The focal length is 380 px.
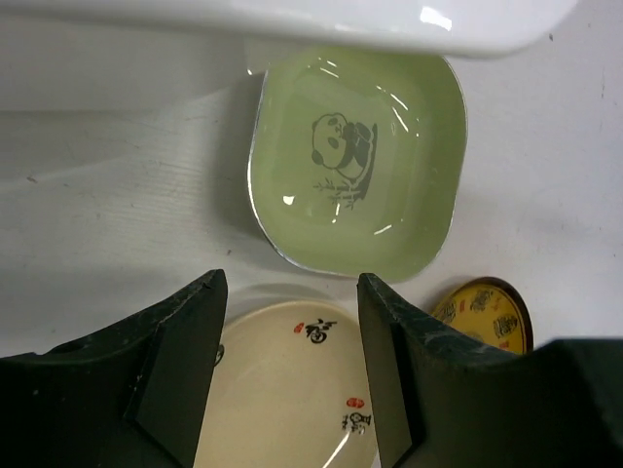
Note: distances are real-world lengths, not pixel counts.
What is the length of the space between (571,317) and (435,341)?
0.421 meters

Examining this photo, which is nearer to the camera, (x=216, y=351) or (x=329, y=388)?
(x=216, y=351)

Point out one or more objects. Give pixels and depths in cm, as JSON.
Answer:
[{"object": "cream plate", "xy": [292, 389], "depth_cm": 23.1}, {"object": "green plate", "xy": [355, 156], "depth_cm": 24.5}]

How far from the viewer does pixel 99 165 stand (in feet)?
0.570

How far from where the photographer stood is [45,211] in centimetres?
16.5

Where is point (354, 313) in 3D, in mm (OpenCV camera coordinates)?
(34, 50, 255)

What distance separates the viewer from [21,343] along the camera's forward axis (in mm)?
164

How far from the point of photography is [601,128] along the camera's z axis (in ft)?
1.340

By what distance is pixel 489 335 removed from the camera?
32.7 cm

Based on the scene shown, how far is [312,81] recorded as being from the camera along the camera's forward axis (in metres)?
0.226

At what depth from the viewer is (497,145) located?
320 mm

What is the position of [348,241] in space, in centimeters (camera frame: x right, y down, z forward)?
(2.8, 0.2, 24.8)

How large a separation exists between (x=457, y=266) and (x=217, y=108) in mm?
217

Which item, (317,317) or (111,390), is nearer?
(111,390)

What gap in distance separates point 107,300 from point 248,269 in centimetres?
7.2

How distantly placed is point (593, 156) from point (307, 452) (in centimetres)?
41.3

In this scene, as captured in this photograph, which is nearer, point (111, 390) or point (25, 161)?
point (111, 390)

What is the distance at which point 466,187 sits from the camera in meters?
0.303
